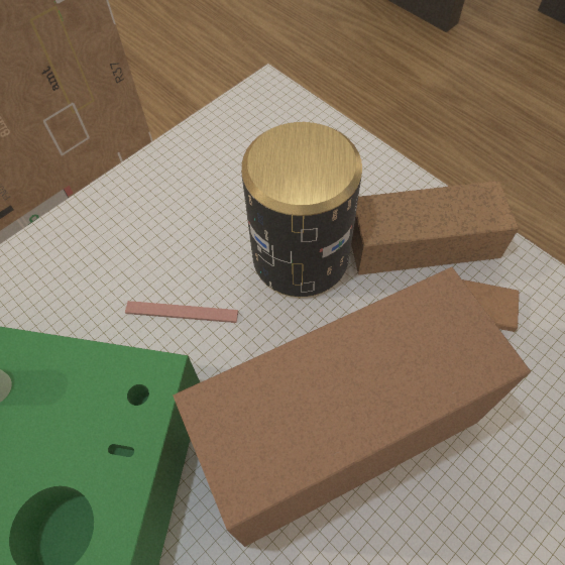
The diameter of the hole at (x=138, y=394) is 1.3 cm.
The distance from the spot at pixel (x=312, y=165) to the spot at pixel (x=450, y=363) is 14.0 cm.
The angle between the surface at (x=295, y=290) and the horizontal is 90 degrees.
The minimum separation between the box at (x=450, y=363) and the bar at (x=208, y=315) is 6.8 cm.
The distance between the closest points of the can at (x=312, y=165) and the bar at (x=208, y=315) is 2.9 cm.
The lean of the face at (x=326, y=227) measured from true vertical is 0 degrees.
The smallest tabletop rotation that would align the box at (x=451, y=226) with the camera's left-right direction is 7 degrees.
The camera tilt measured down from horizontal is 60 degrees.
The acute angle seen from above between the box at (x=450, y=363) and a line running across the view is 26 degrees.
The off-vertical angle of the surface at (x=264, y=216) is 0 degrees.
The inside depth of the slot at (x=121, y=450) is 0.9 cm.
